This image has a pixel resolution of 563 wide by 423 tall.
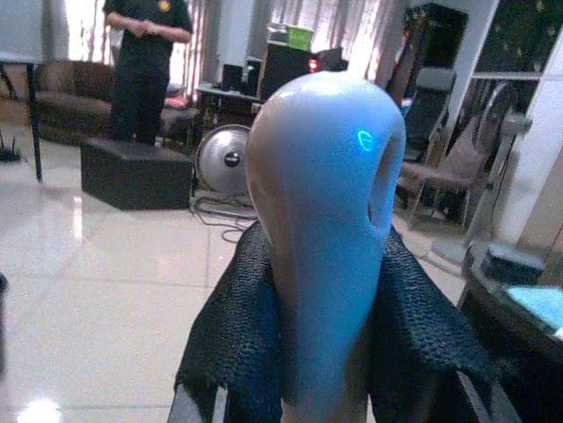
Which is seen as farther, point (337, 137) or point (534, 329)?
point (534, 329)

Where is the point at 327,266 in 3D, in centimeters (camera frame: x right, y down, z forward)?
(0.8, 0.9, 6.1)

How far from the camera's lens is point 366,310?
6.6cm

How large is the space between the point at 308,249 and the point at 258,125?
2.4cm

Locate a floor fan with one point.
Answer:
(224,159)

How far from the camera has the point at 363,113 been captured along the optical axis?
2.38 inches

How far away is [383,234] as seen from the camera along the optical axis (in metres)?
0.064

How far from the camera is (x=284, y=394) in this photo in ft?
0.244

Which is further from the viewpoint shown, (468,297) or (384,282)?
(468,297)

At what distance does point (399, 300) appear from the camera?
0.067 m

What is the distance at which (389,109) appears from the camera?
0.214 feet

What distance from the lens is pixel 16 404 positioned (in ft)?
2.639

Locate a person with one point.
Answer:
(144, 66)

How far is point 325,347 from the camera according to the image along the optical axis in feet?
0.215

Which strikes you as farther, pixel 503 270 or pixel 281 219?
pixel 503 270

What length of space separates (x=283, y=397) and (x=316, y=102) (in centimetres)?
6.0

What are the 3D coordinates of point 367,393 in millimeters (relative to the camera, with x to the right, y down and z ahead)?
(19, 40, 79)

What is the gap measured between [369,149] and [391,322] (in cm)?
3.3
